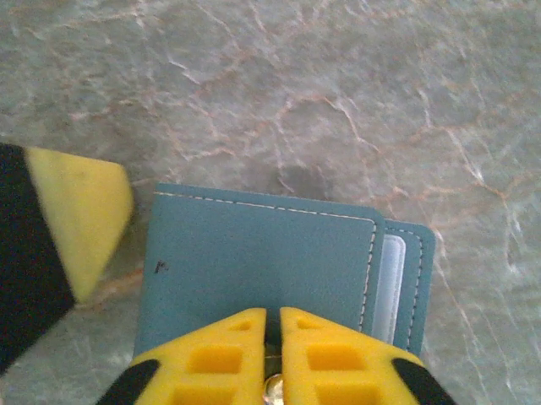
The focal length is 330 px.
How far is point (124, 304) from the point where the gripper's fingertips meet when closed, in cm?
5.1

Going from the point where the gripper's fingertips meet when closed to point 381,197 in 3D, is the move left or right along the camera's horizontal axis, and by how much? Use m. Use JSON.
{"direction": "right", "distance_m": 0.034}

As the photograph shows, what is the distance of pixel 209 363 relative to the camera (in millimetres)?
73

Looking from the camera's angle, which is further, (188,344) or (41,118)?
(41,118)

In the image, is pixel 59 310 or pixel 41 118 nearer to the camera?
pixel 59 310

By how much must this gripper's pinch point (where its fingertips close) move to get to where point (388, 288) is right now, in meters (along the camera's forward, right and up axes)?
(0.002, 0.033, 0.010)

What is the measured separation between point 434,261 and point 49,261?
0.10 m

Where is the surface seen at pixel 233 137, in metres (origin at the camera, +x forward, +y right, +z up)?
(0.107, -0.013, 0.020)

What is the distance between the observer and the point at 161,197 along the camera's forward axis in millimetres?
93

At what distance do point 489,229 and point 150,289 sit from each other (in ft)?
0.34

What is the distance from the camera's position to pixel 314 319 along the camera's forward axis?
8.2cm

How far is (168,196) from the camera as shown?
93mm

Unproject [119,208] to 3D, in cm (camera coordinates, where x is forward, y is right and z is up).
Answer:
(9.6, -4.5, -0.3)

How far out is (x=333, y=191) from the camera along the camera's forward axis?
106 millimetres

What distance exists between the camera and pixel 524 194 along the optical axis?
103 millimetres

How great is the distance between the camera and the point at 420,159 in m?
0.10

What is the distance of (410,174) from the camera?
0.10 metres

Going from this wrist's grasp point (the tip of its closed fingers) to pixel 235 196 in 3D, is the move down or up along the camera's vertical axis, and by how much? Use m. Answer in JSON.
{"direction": "up", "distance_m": 0.036}

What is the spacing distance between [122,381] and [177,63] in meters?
0.09

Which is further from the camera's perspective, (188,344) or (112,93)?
(112,93)

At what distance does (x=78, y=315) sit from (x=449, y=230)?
0.406 feet

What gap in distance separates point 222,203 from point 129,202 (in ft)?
0.11

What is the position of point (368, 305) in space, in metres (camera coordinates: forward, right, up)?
(0.091, 0.026, -0.029)

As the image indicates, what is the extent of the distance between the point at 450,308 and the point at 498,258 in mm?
22

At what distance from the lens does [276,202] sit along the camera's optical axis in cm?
9.3
